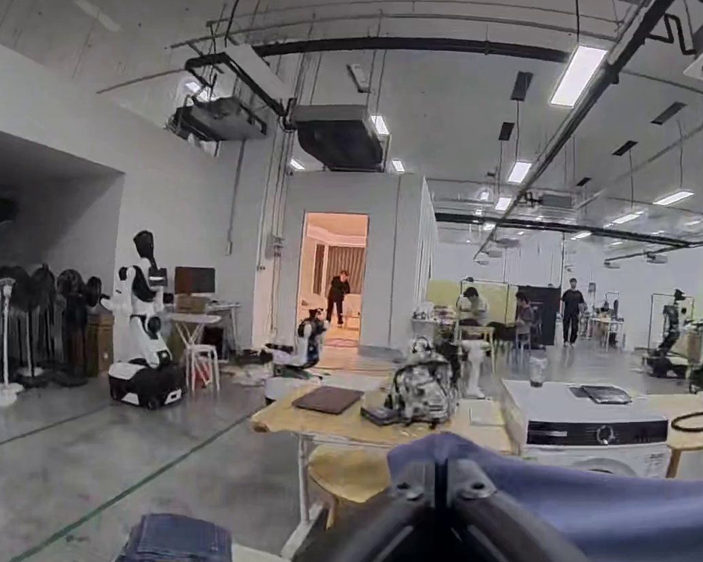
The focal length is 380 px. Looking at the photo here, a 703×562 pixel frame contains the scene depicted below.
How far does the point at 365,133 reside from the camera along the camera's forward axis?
5.086 meters

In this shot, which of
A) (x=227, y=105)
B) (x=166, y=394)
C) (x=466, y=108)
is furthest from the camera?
(x=466, y=108)

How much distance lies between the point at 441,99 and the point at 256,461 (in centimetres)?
735.1

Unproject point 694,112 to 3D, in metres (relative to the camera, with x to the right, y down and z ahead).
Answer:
(6.436, -3.480, 4.947)

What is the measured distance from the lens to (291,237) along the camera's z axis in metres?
6.557

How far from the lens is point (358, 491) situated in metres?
1.425

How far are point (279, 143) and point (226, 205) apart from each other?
1.331 metres

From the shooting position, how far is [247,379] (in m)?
4.455

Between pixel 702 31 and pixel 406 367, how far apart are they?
3471 mm

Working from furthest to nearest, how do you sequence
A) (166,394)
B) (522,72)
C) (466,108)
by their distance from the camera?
(466,108)
(522,72)
(166,394)

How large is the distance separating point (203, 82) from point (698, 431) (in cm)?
585.1

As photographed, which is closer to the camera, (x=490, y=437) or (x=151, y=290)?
(x=490, y=437)

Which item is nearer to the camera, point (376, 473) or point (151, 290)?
point (376, 473)

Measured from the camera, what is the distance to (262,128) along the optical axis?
5702 mm

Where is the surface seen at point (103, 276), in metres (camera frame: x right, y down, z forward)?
(-3.064, -0.071, 4.201)

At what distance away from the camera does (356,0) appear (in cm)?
463.6

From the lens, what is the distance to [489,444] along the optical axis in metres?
1.207

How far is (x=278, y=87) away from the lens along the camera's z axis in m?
4.143

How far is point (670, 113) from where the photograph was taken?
5302 millimetres

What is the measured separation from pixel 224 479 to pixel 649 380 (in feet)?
19.804

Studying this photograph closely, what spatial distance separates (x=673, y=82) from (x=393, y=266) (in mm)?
5964

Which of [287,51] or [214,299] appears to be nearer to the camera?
[287,51]

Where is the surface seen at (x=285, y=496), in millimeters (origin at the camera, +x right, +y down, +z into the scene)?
(-433, 1228, 2008)
